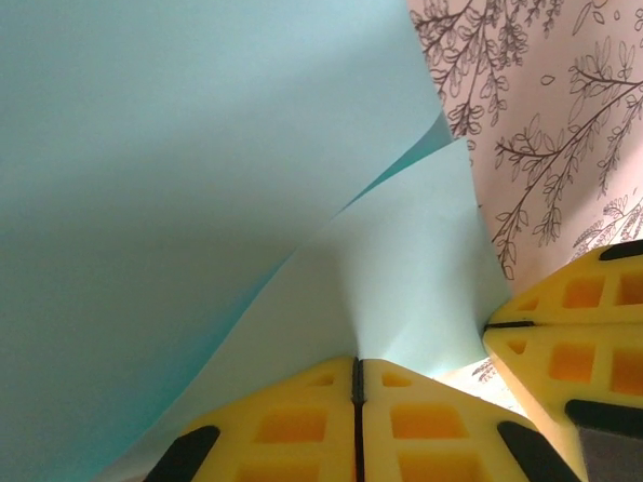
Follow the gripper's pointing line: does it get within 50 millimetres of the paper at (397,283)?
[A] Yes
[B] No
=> [A]
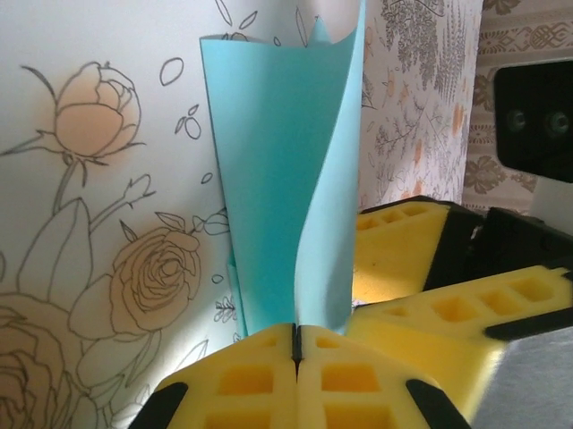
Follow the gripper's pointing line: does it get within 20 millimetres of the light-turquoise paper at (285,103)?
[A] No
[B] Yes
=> [A]
